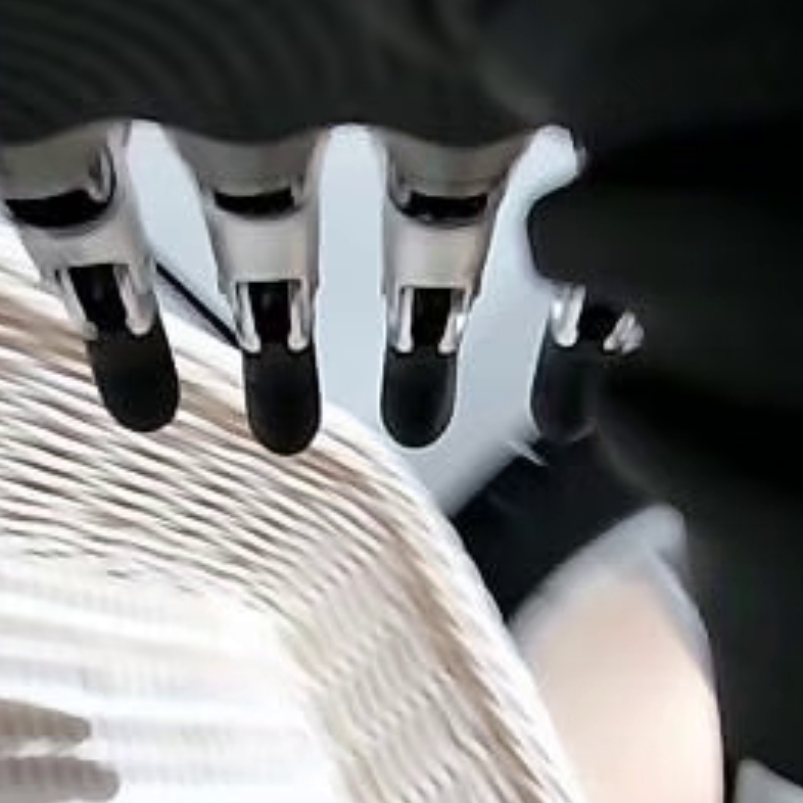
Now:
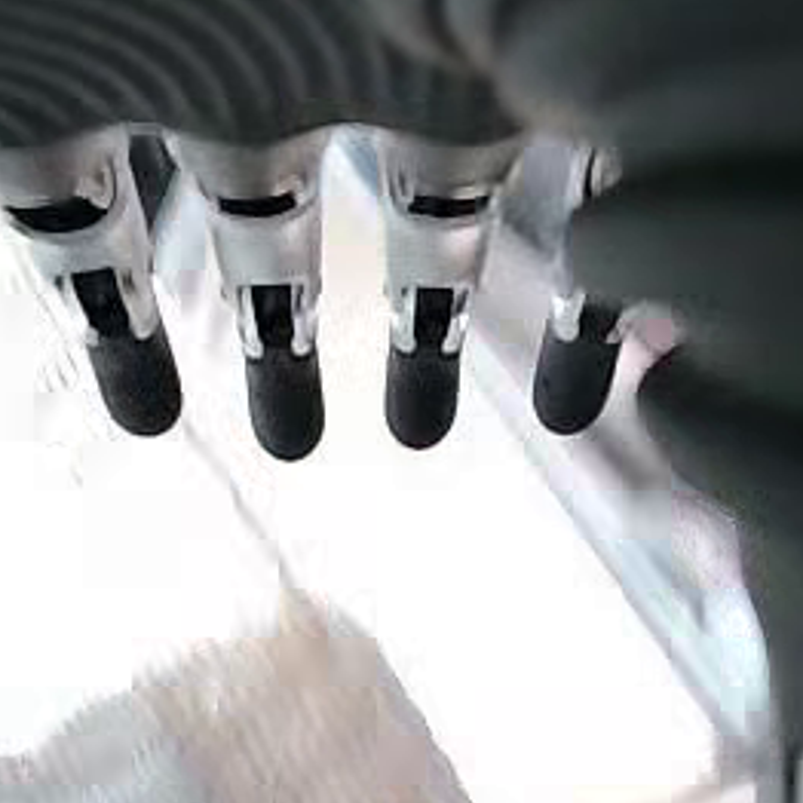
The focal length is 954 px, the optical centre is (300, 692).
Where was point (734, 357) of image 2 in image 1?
on the gripper
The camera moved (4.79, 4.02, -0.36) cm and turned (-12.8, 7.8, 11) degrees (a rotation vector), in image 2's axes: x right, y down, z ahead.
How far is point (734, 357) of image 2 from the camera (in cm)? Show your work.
Same point in image 1: it moves with the camera, so can't triangulate
Depth ≈ 5.6 cm
